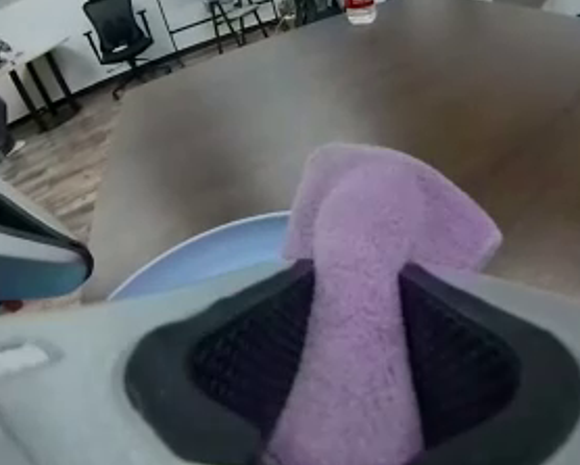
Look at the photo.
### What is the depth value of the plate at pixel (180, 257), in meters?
The camera is 0.220m from the plate at pixel (180, 257).

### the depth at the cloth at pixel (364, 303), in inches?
Maybe 4.3in.

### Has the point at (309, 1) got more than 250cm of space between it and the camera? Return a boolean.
false

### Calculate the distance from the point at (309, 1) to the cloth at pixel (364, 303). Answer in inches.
approx 78.0in

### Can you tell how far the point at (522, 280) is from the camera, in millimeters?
Depth: 168mm.

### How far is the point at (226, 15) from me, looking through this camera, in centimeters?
The point at (226, 15) sits about 267.0cm away.

